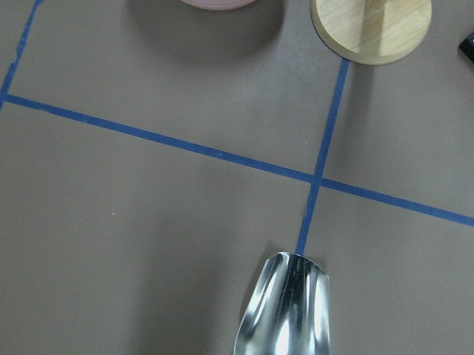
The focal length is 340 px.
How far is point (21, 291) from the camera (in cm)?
38.7
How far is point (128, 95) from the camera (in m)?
0.421
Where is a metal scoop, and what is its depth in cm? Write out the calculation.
Position in the image: (285, 321)
Edge pixels: (249, 303), (329, 303)
Span in the image = 329 − 249 = 80 px
Real span ≈ 8.7 cm
Distance from the camera = focal length × real span / span in the image = 340 × 8.7 / 80 = 37.0 cm
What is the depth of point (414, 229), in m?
0.393
